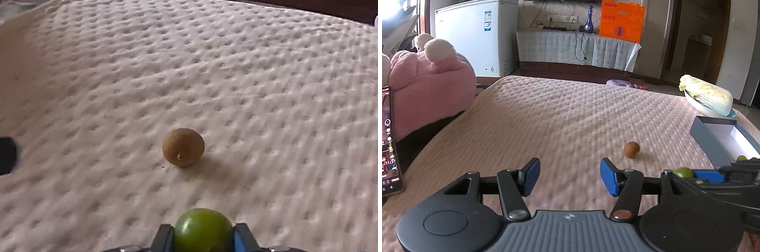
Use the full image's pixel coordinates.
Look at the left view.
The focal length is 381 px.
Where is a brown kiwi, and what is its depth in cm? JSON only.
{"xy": [183, 146], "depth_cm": 23.3}
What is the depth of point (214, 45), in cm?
37.1
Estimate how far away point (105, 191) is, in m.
0.227
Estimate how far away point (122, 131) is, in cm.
27.2
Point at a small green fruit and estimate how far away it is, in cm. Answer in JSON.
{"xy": [202, 239], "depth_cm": 13.0}
